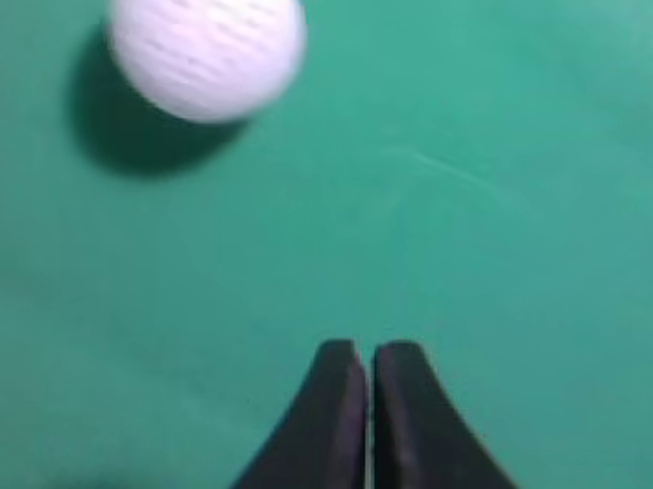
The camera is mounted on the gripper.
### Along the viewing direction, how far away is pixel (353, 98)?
8.5 in

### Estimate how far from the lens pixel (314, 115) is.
8.5 in

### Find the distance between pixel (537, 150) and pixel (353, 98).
1.8 in

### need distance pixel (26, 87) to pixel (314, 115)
2.7 in

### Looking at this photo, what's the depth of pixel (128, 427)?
9.3 in

